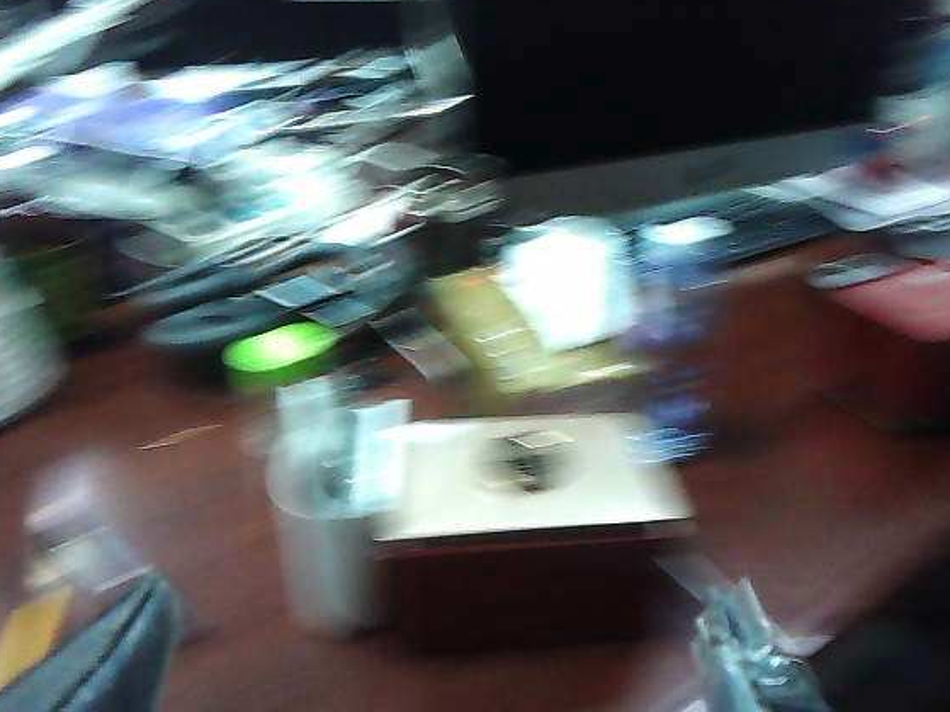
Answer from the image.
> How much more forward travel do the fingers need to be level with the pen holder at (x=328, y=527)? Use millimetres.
Estimated 223 mm.
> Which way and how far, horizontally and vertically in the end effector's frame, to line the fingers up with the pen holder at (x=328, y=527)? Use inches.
Move 3.5 in left and 9.2 in down.
